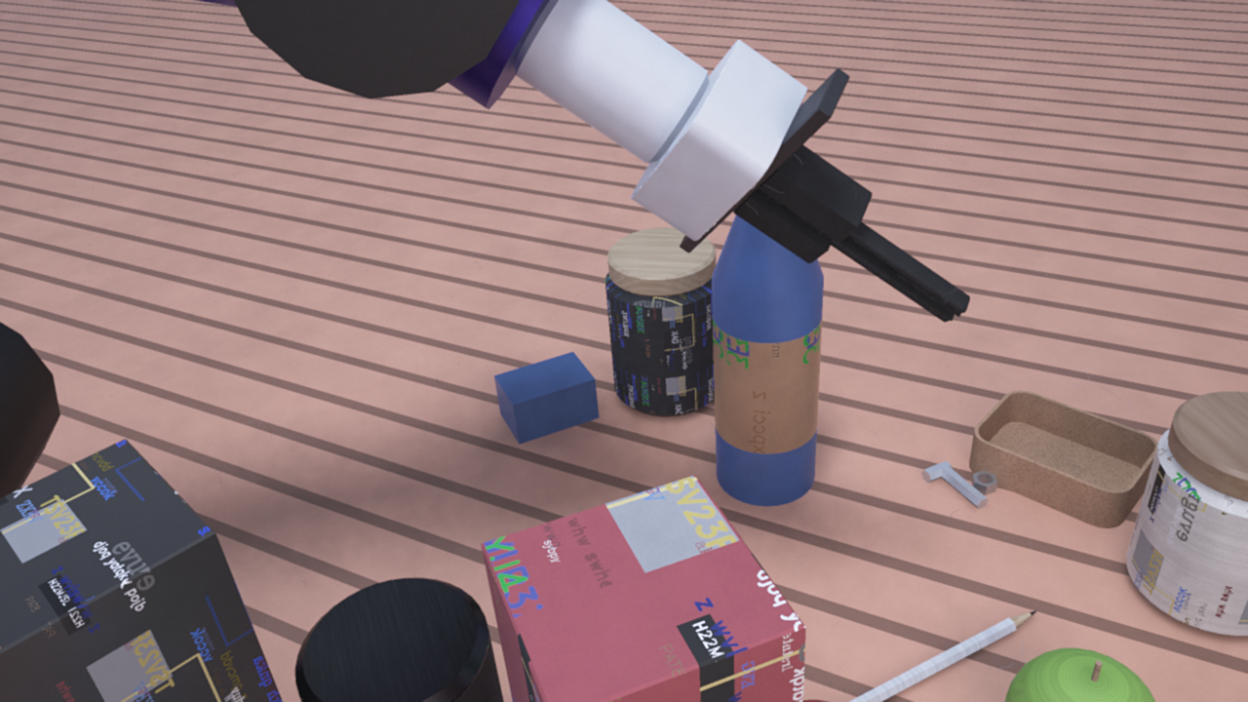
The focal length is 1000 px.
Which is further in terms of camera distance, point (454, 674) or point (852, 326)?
point (852, 326)

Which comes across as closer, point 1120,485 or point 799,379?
point 799,379

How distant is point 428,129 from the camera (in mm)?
1161

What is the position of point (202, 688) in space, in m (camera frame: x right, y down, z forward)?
(-0.135, 0.108, 0.322)

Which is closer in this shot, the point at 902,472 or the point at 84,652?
the point at 84,652

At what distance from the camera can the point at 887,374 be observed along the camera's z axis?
695 mm

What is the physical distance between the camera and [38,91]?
4.568ft

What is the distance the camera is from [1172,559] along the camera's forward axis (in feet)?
1.593

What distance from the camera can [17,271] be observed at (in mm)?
924

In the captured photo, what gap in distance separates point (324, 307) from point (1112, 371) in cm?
59.9

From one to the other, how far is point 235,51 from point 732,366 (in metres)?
1.227

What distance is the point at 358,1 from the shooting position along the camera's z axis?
0.350 metres

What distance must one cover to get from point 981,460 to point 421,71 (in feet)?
1.320

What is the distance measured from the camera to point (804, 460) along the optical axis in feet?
1.916

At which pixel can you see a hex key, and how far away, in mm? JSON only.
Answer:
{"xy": [955, 483], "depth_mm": 590}

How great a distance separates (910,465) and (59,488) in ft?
1.512

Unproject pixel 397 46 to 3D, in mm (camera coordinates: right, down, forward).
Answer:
(-81, -109, 360)

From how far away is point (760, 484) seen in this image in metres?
0.584
